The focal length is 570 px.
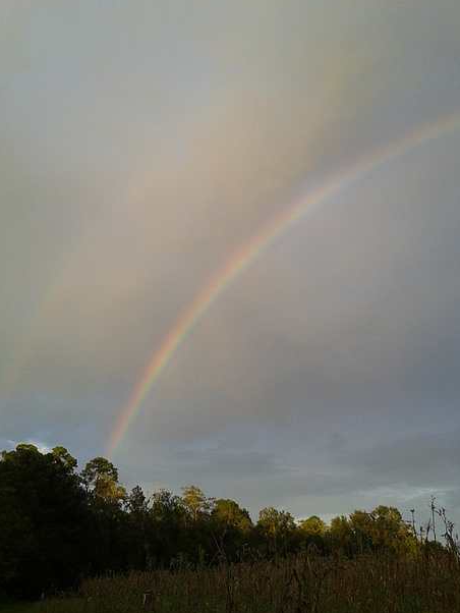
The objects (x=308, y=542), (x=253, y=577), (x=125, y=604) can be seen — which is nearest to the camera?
(x=308, y=542)

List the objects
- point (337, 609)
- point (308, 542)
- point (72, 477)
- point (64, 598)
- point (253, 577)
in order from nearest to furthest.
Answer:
point (308, 542) → point (337, 609) → point (253, 577) → point (64, 598) → point (72, 477)

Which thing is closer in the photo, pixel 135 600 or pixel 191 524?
pixel 135 600

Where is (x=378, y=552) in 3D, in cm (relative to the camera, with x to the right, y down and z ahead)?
(229, 381, 895)

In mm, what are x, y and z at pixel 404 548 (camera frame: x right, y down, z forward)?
(2608, 3618, 8643)

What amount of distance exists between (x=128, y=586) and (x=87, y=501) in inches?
1197

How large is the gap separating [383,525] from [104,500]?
4108 cm

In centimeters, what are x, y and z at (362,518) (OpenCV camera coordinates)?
(1087, 1741, 4732)

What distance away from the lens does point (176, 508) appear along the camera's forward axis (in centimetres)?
5112

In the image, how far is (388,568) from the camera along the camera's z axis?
7.50 metres

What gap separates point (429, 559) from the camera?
7.32 meters

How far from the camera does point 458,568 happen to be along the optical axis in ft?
22.1

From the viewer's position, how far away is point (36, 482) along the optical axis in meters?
35.9

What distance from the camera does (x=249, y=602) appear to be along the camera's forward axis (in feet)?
24.8

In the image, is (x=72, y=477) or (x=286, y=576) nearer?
(x=286, y=576)

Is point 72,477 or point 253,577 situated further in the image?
point 72,477

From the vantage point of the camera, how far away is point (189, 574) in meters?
11.6

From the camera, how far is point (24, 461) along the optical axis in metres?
37.2

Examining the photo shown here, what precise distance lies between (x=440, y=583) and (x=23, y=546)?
2925 centimetres

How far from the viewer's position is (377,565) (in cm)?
770

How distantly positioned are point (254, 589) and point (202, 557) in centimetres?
199

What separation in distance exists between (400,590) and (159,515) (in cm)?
4203

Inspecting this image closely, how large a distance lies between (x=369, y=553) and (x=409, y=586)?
189cm
